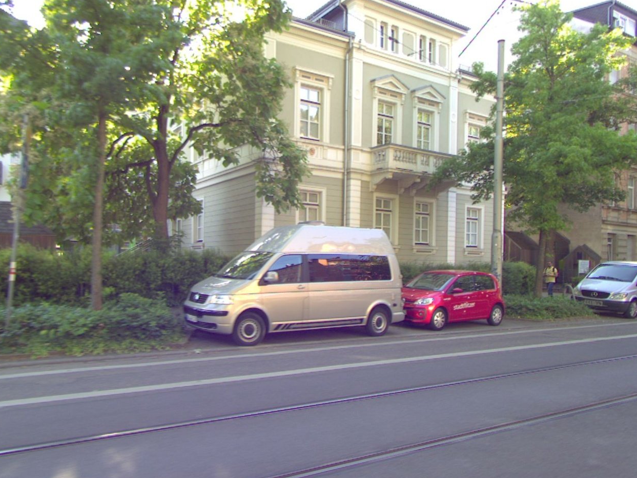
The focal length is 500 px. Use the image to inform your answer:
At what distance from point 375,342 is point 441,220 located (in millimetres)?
14203

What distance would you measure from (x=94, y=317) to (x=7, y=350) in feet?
4.79

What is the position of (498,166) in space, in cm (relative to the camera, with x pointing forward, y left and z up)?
(1774, -592, 230)

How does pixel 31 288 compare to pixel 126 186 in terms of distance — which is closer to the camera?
pixel 31 288

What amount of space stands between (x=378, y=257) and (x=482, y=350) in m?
3.55

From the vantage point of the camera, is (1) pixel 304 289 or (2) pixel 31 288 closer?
(1) pixel 304 289

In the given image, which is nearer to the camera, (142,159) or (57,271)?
(57,271)

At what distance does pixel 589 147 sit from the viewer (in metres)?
18.2

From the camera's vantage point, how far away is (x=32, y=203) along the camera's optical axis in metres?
10.8

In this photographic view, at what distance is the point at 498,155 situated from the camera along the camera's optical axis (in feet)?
65.8

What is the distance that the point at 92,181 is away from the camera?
909cm

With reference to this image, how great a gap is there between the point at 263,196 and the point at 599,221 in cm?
2444

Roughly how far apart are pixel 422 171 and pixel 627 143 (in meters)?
6.85

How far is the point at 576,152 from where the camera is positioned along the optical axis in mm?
15818

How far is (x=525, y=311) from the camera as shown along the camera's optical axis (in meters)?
16.5

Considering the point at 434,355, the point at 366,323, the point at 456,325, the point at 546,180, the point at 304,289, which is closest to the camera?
the point at 434,355

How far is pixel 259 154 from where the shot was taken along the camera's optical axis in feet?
58.0

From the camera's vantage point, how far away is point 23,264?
11903 mm

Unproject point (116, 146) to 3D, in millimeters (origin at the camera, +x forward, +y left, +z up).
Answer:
(17030, 7031, 3093)

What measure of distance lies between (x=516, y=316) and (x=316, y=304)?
817 cm

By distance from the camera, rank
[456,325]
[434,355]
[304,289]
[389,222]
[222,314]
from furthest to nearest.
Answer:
[389,222] > [456,325] > [304,289] > [222,314] > [434,355]

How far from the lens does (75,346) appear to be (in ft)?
26.3

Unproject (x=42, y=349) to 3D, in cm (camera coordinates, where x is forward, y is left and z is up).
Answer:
(773, 451, -172)
